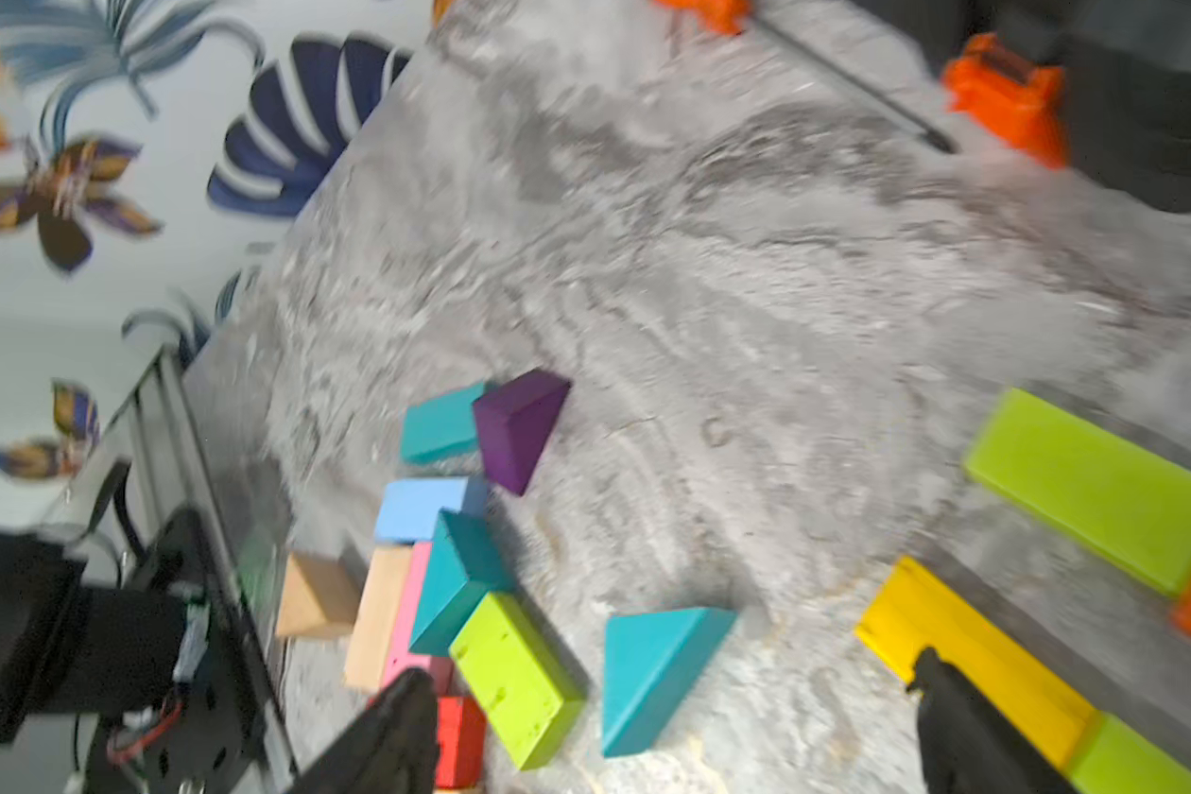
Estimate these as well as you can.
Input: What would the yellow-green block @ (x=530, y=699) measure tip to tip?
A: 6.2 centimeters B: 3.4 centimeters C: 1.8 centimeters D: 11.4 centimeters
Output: A: 6.2 centimeters
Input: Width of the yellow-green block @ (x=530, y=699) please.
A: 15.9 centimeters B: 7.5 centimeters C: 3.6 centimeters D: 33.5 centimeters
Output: C: 3.6 centimeters
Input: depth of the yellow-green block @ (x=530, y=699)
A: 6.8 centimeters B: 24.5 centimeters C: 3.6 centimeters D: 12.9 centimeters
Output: B: 24.5 centimeters
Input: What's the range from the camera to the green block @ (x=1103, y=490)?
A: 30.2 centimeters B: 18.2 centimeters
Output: B: 18.2 centimeters
